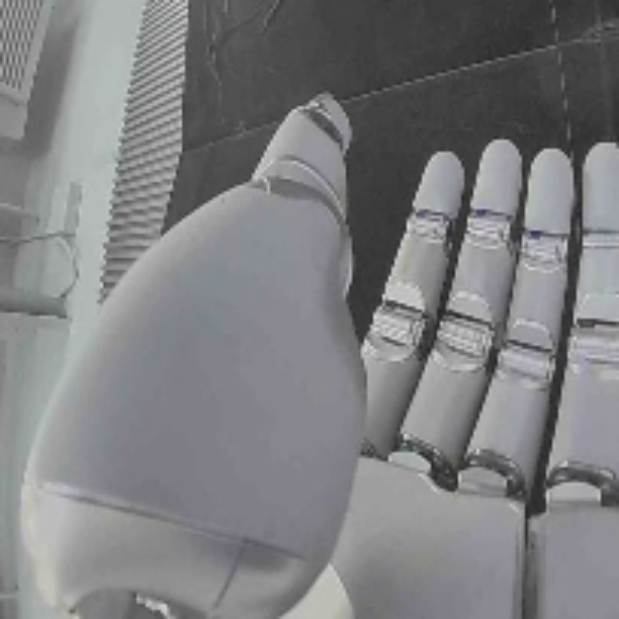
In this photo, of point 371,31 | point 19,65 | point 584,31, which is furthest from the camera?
point 19,65

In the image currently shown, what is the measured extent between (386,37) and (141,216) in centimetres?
86.9

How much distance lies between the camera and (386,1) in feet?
2.415

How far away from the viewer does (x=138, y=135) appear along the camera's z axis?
131.5 centimetres

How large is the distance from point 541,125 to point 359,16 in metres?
0.425

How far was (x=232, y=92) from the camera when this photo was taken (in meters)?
1.005

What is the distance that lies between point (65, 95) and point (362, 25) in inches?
76.91

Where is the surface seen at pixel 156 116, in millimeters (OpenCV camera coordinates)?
(-510, -496, 1252)

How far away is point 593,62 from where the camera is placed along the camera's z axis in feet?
1.715

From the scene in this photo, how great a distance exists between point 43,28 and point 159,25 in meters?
0.973

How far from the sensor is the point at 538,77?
579 mm

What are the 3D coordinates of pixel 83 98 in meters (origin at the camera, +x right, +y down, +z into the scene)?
(-1.137, -0.803, 1.775)

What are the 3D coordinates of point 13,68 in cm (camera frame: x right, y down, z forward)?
(-149.6, -90.0, 161.2)

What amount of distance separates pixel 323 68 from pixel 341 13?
0.351 feet

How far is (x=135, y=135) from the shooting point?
133.0 centimetres

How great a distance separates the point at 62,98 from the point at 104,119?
72.0 cm

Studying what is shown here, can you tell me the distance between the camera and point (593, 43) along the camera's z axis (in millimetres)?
520

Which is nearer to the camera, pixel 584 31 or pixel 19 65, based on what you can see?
pixel 584 31

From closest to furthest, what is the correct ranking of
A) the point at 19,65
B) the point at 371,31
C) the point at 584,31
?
the point at 584,31, the point at 371,31, the point at 19,65

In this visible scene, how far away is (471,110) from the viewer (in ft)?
2.130

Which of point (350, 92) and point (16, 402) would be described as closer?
point (350, 92)

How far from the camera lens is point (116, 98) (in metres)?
1.514
